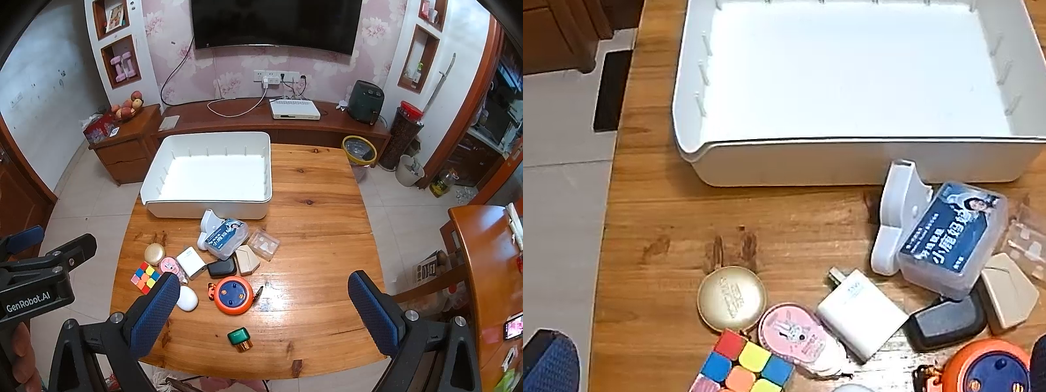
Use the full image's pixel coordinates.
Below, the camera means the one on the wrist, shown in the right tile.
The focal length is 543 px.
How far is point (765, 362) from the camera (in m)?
0.344
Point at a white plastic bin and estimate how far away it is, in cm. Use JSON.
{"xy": [860, 50], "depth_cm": 53.3}
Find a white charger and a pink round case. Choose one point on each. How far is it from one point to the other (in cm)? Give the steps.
White charger: pixel (862, 312), depth: about 38.7 cm
Pink round case: pixel (792, 332), depth: about 38.9 cm
Offset in the image plane: about 5.4 cm
Depth offset = 38.9 - 38.7 = 0.2 cm
Distance = sqrt(offset in the image plane^2 + depth offset^2) = sqrt(5.4^2 + 0.2^2) = 5.4 cm
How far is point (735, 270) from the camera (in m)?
0.413
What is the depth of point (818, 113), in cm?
49.6
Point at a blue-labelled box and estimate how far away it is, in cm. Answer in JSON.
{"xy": [952, 239], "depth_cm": 39.0}
